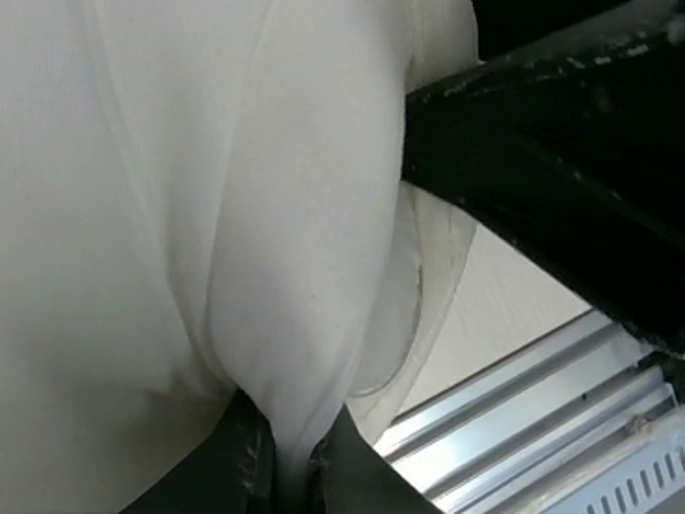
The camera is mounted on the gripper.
the surface at (544, 121) z-depth: 14cm
the surface at (546, 157) depth from viewpoint: 15cm
the surface at (494, 343) camera depth: 40cm
the surface at (546, 157) → the surface at (58, 116) length: 17cm
farther from lens, the surface at (587, 291) or the surface at (354, 472): the surface at (587, 291)
